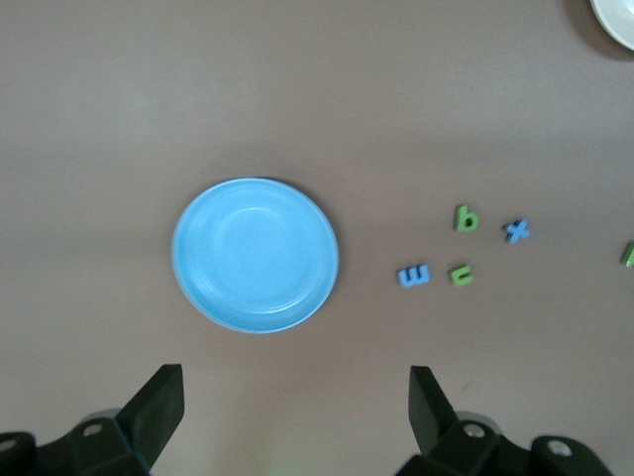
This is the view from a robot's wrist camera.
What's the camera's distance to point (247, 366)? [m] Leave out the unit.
0.544
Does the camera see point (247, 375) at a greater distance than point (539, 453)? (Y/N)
Y
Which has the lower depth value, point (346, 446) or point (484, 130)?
point (484, 130)
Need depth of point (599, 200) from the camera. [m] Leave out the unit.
0.472
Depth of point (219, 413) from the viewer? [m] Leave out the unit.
0.568
